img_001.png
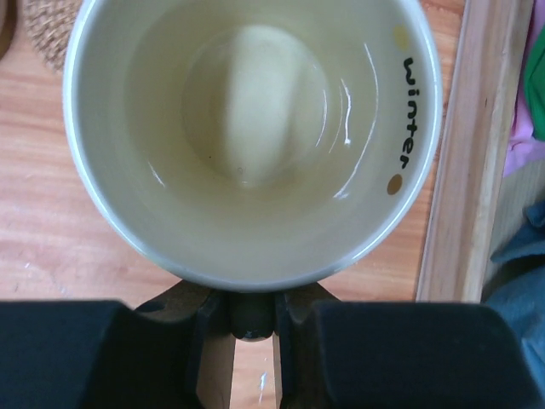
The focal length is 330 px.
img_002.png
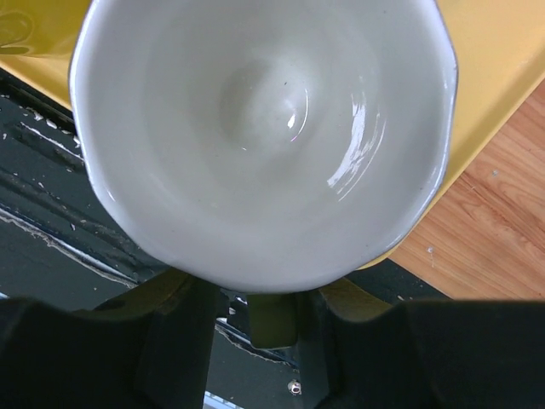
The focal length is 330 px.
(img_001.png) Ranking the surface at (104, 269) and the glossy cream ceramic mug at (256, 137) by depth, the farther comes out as the surface at (104, 269).
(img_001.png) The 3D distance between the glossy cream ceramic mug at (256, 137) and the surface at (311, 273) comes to 3 in.
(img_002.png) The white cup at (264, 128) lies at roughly 4 in from the camera.
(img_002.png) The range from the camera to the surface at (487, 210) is 8 in.
